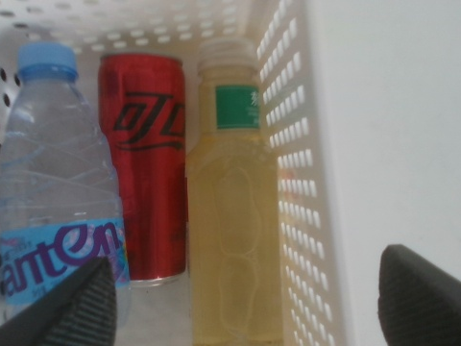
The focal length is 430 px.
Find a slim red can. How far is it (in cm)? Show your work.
Location: (141, 86)
Edge pixels: (141, 53), (144, 284)
Size in pixels = sqrt((144 - 141)**2 + (284 - 53)**2) = 231 px
Physical size ~ 14.0 cm
Depth = focal length * physical size / size in pixels = 430 * 14.0 / 231 = 26.1 cm
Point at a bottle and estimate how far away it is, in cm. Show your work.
Location: (230, 163)
Edge pixels: (188, 193), (276, 190)
Size in pixels = sqrt((276 - 188)**2 + (193 - 190)**2) = 88 px
Physical size ~ 5.2 cm
Depth = focal length * physical size / size in pixels = 430 * 5.2 / 88 = 25.4 cm
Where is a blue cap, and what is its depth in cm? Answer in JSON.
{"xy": [40, 54], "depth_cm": 24.7}
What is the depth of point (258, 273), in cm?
25.8
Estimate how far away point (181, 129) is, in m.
0.274
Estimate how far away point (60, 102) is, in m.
0.241
